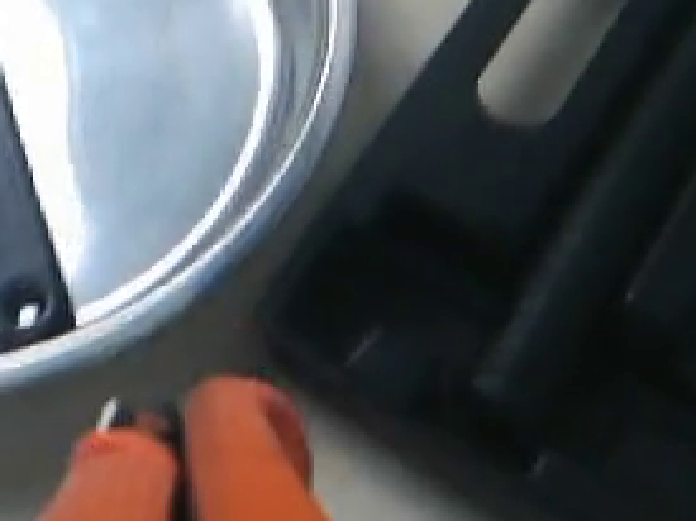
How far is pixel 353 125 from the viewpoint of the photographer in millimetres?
366

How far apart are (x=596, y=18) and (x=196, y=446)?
308 millimetres

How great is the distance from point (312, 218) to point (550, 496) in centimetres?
9.2

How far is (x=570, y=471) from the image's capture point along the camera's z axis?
310mm

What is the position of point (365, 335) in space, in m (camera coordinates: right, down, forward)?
(0.004, 0.019, 0.322)

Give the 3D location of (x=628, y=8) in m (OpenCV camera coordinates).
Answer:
(0.080, -0.072, 0.366)

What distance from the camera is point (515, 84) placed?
14.67 inches

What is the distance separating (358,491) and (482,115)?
0.11 meters

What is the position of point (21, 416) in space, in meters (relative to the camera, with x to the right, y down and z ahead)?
(-0.084, 0.040, 0.319)

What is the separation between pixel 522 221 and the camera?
33.6 centimetres

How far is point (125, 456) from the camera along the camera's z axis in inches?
3.96

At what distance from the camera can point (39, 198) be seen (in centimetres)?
33.8

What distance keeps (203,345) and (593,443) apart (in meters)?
0.10

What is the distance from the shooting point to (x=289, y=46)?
0.36 m

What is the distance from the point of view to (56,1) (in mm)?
369

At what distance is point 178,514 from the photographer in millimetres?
98

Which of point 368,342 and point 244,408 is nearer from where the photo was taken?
point 244,408

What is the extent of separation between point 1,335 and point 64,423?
0.03 meters

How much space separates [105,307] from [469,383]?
0.309ft

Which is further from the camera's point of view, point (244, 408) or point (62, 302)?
point (62, 302)
